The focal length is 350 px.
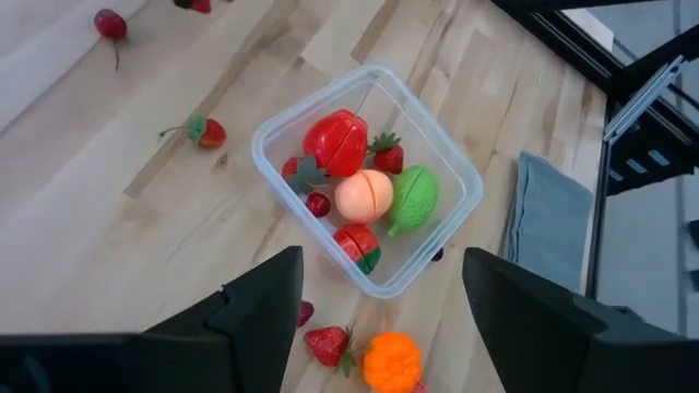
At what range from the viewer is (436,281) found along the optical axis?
36.7 cm

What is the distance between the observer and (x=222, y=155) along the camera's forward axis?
1.055ft

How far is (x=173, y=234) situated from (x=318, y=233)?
12.2 centimetres

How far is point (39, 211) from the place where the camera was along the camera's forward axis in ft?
0.841

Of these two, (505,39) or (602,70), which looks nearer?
(505,39)

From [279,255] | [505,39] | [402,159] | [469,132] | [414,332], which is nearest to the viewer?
[279,255]

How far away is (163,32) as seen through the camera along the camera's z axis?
336 mm

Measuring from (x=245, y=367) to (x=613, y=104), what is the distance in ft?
2.434

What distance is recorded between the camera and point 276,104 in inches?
14.16

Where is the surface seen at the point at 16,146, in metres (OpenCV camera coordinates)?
(-0.252, -0.040, 0.263)

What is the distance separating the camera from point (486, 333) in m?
0.091

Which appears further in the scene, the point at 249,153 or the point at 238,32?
the point at 238,32

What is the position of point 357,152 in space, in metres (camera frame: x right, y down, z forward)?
(0.005, -0.043, 0.320)

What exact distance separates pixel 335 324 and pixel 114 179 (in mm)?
220

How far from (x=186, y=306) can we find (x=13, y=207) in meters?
0.139

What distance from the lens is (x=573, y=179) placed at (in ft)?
1.657

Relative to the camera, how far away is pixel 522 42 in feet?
1.849

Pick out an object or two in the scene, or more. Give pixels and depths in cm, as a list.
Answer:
- cherry [109, 25]: 30.3 cm
